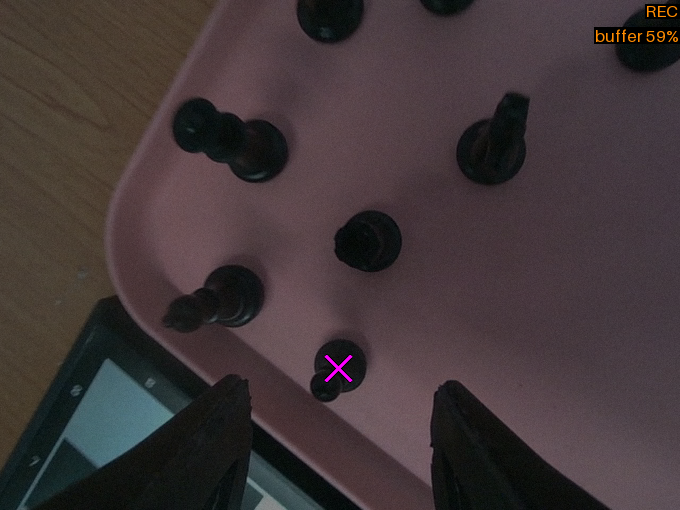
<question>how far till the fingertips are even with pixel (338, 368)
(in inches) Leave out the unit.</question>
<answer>0.8</answer>
